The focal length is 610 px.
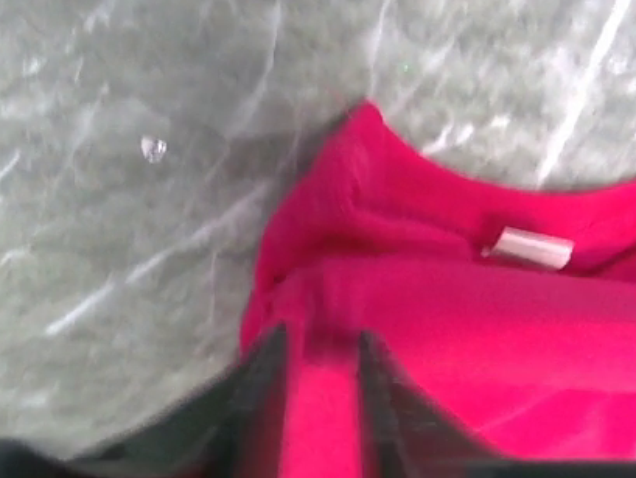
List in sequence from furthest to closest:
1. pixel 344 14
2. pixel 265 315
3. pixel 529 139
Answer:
pixel 529 139, pixel 265 315, pixel 344 14

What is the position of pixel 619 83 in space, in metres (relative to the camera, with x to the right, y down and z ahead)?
(0.115, -0.059, 0.229)

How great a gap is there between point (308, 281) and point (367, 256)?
24mm

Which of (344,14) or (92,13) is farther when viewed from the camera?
(344,14)

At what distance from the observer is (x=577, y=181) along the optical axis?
246mm

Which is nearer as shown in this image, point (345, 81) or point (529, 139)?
point (345, 81)

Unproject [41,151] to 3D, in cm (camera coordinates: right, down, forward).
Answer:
(-7.2, -2.3, 16.3)

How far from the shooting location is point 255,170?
18.9 cm

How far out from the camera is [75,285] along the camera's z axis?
0.184 m

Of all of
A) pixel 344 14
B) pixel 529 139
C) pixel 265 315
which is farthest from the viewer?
pixel 529 139

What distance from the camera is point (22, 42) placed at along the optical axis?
0.150 meters

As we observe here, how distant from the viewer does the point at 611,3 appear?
0.690 feet

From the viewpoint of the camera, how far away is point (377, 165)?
20.0 cm

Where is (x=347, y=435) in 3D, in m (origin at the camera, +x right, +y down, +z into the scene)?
(0.012, 0.075, 0.230)

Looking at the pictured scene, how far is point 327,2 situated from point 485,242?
10.6cm

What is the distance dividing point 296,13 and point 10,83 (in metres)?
0.076

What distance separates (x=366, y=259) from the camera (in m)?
0.191

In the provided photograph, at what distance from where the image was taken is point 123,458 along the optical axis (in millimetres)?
72

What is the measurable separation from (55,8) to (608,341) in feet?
0.611

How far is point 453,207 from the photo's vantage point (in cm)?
21.9

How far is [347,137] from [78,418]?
0.427 ft

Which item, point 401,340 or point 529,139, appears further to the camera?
point 529,139

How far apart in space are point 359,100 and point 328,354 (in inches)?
3.09
